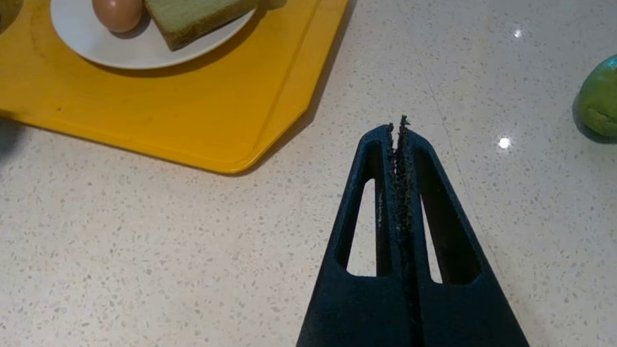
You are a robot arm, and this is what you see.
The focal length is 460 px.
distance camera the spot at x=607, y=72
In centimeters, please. about 32.1 cm
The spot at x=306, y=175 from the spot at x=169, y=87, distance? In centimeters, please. about 15.2 cm
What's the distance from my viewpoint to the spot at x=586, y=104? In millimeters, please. about 342 mm
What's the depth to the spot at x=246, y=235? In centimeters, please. about 33.2 cm
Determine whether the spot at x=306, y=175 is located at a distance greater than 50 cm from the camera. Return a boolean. false
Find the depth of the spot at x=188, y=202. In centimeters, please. about 34.6 cm
